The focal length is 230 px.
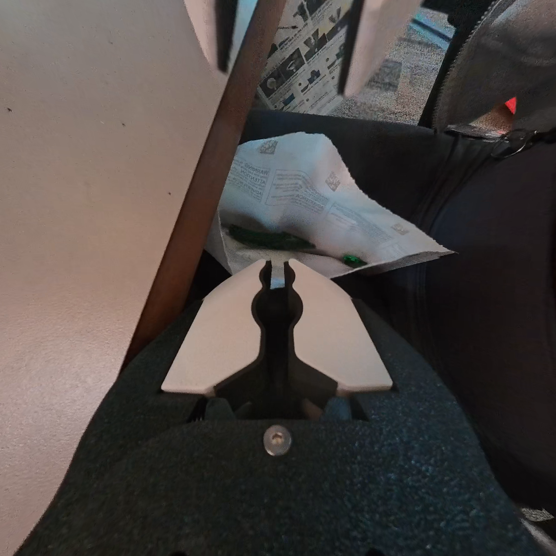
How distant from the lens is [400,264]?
0.659 feet

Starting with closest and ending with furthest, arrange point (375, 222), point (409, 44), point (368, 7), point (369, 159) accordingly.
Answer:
point (368, 7)
point (375, 222)
point (369, 159)
point (409, 44)

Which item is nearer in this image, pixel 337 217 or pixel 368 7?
pixel 368 7

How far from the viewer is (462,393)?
163 mm

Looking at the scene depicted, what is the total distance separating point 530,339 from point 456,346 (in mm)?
39

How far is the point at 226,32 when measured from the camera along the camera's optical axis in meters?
0.07

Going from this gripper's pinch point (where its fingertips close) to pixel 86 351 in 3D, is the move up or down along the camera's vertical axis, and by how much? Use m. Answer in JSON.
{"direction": "down", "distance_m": 0.032}

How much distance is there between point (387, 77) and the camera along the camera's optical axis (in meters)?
1.00

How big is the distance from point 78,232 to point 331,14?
2.457 feet

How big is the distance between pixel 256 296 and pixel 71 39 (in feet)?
0.44

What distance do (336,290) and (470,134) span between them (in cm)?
27.5

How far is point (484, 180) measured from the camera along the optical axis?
19.3cm

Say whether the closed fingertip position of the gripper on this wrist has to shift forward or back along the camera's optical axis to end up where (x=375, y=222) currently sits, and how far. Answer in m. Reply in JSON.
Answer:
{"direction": "forward", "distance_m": 0.025}

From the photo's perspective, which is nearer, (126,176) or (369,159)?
(126,176)

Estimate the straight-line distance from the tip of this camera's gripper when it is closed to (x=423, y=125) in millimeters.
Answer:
382

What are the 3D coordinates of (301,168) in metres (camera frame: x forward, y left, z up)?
(0.165, -0.017, 0.078)

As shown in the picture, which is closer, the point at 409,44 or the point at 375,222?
the point at 375,222

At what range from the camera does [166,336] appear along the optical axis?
80 millimetres

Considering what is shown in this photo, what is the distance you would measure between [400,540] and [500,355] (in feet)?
0.53

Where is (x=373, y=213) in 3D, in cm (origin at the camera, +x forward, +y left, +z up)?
(16.8, -6.9, 4.7)

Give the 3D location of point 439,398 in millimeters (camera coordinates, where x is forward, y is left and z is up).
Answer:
(60, -42, -31)

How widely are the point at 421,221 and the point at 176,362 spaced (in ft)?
0.79

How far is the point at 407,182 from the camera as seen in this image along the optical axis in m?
0.24

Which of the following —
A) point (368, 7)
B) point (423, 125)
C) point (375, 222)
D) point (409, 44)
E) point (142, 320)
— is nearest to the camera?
point (368, 7)

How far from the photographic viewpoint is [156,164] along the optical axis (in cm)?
8.9

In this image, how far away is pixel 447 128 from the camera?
10.45 inches

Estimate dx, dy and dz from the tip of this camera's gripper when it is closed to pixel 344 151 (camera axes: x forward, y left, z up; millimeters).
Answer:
(98, -69, 123)
